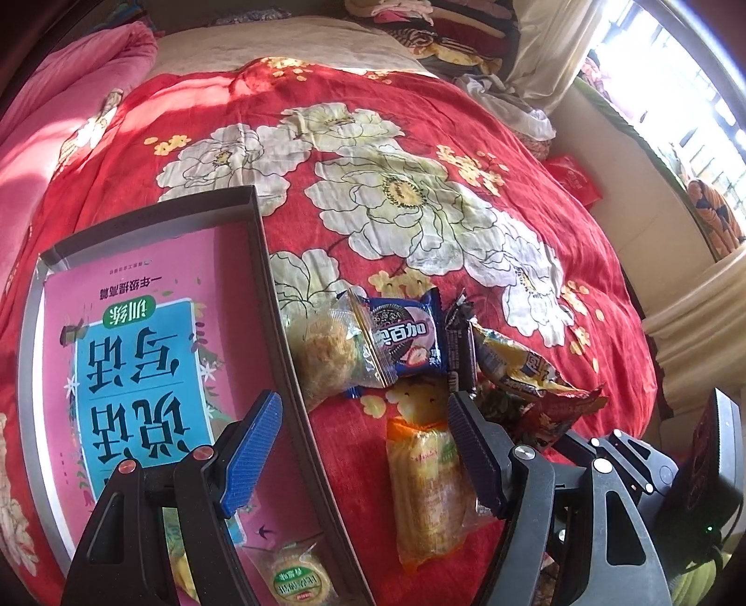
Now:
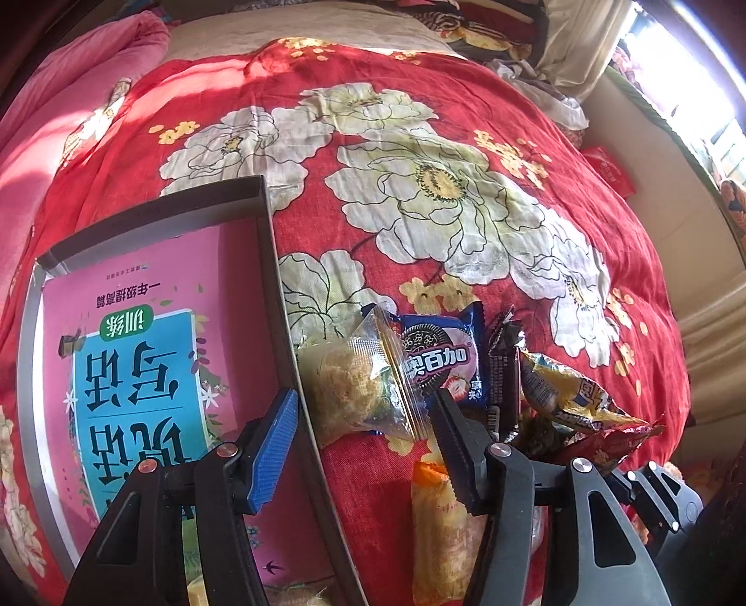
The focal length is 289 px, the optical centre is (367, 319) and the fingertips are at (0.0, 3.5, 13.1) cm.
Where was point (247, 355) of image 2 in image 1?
[241, 336]
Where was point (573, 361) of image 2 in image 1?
[526, 339]
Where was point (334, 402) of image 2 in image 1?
[317, 362]
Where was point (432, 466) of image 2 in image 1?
[403, 423]
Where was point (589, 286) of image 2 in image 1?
[541, 277]
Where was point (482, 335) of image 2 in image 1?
[440, 315]
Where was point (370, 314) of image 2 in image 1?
[345, 295]
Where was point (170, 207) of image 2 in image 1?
[169, 212]
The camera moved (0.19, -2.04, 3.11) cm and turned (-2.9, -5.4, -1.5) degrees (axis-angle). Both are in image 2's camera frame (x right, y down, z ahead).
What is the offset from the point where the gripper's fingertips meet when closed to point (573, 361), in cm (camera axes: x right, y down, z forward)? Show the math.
Match in image 1: (526, 339)
Lens distortion: too large to triangulate
Estimated depth ~ 17.0 cm
Right of the camera ~ 15.1 cm
Down from the camera ~ 3.0 cm
Offset = (right, down, depth) - fingertips = (15.1, 3.0, 17.0) - (0.0, 3.5, 13.1) = (15.1, -0.5, 3.9) cm
Would the fingertips close on that exact spot? no
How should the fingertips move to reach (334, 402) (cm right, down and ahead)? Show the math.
Match in image 1: (317, 362)
Lens distortion: small
Corrected for the turn = (317, 362) rotated by (2.9, 5.4, 1.5) degrees = (344, 346)
Shift in y = 346 - 402 = -56 px
Pixels from centre = 346 - 319 = 27 px
Depth = (focal length * move down - pixels from centre * move ahead) / shift = (289 * (-2.04) - 27 * 3.11) / (-56) = (-589.56 - 83.97) / (-56) = -673.53 / (-56) = 12.0 cm
Right of the camera ~ -1.4 cm
Down from the camera ~ 3.6 cm
Offset = (right, down, depth) - fingertips = (-1.4, 3.6, 12.0) - (0.0, 3.5, 13.1) = (-1.4, 0.1, -1.1) cm
Would the fingertips close on that exact spot? yes
